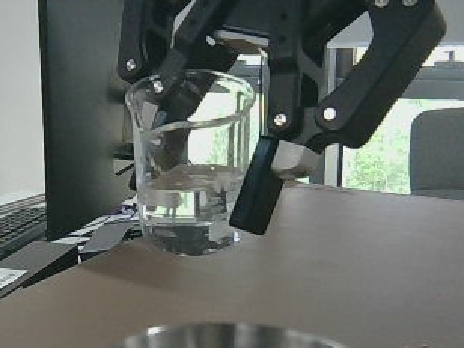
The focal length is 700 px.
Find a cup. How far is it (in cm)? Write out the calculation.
Position in the image: (193, 125)
Endpoints: (186, 71), (207, 252)
Apparent size = √((207 - 186)² + (252 - 71)²) = 182 px
Actual size ≈ 7.1 cm
Distance from the camera = focal length · actual size / apparent size = 700 · 7.1 / 182 = 27.3 cm
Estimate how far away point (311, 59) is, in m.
0.260
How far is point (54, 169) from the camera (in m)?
0.914
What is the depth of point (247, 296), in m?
0.813
